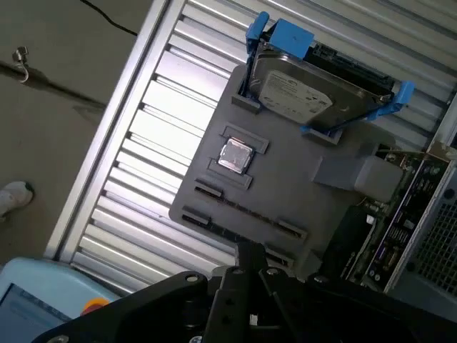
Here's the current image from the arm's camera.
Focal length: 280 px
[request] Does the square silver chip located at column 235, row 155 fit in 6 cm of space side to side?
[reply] Yes
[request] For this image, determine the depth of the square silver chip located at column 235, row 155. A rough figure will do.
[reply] 13 in, roughly.
